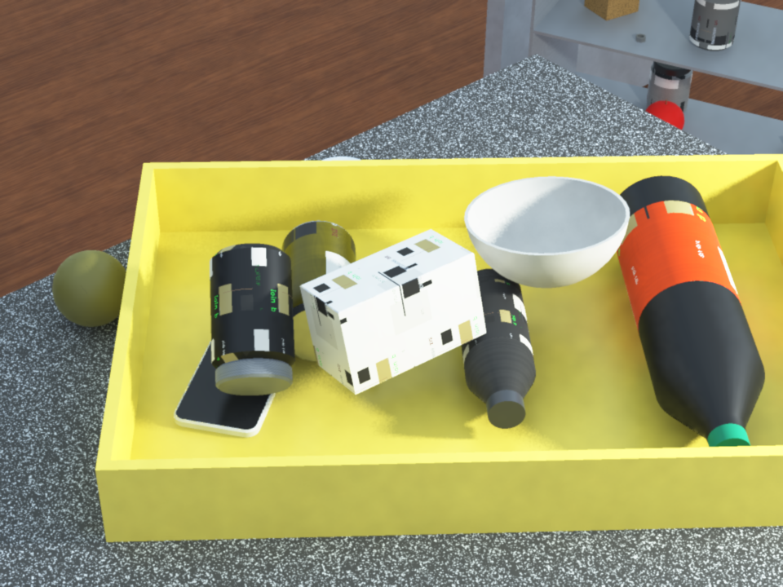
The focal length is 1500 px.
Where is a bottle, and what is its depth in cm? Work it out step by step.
Position in the image: (688, 311)
Endpoints: (637, 328), (739, 300)
Size in the image = sqrt((739 - 637)**2 + (328 - 300)**2) = 106 px
Actual size ~ 8.6 cm
Distance = focal length * actual size / size in the image = 1500 * 8.6 / 106 = 121.7 cm
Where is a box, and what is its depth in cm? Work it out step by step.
Position in the image: (394, 310)
Endpoints: (313, 346), (476, 275)
Size in the image = sqrt((476 - 313)**2 + (346 - 275)**2) = 178 px
Actual size ~ 14.3 cm
Distance = focal length * actual size / size in the image = 1500 * 14.3 / 178 = 120.5 cm
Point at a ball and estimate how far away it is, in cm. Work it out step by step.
Position in the image: (89, 288)
Endpoints: (81, 325), (93, 250)
Size in the image = sqrt((93 - 81)**2 + (325 - 250)**2) = 76 px
Actual size ~ 6.5 cm
Distance = focal length * actual size / size in the image = 1500 * 6.5 / 76 = 128.3 cm
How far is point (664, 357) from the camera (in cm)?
119.0
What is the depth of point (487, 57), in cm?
301.1
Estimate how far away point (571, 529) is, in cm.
113.5
